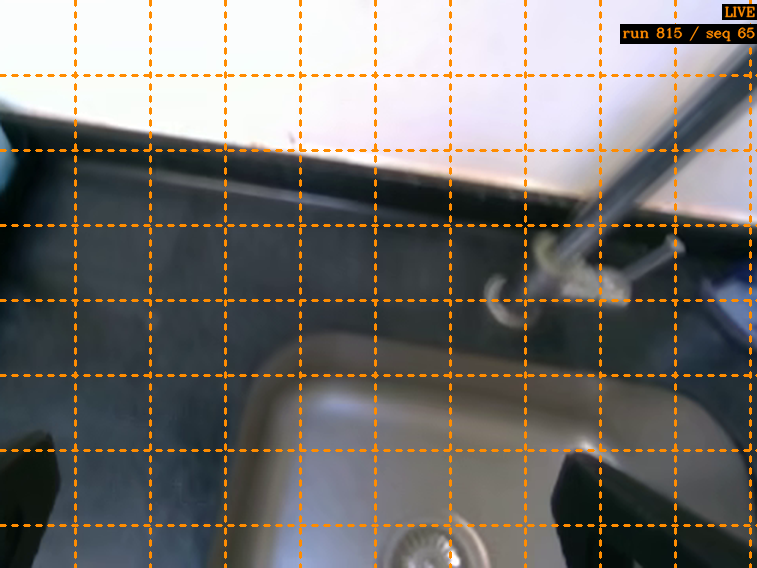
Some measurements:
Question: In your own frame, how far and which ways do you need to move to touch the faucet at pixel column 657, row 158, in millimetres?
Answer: Right by 185 millimeters; up by 8 millimeters; forward by 210 millimeters

